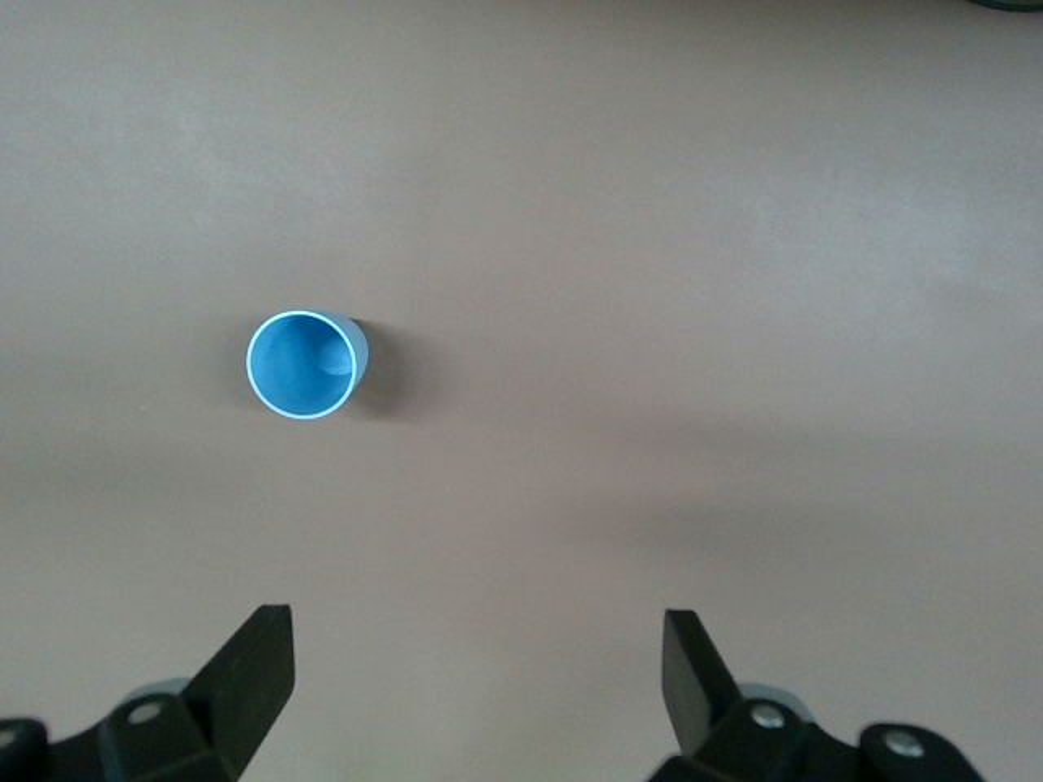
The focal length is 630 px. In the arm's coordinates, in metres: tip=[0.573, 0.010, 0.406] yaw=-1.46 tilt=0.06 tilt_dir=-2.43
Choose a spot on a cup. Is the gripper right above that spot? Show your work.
Cup: at (303, 365)
Spot straight below the gripper: (492, 384)
Offset right in the image ≈ -0.157 m
Offset up in the image ≈ 0.024 m
Image right, in the arm's axes = (cos(yaw), sin(yaw)) = (cos(-1.46), sin(-1.46)) = (0.111, -0.994)
Image up, in the arm's axes = (-sin(yaw), cos(yaw)) = (0.994, 0.111)
Move = offset right * image right + offset up * image up = -0.157 * (0.111, -0.994) + 0.024 * (0.994, 0.111) = (0.006, 0.159) m
Goal = tip + move = (0.573, 0.010) + (0.006, 0.159) = (0.579, 0.169) m
Distance to move = sqrt(0.006^2 + 0.159^2) = 0.159 m
Lined up (within 0.02 m)? 0.159 >= 0.02, so no
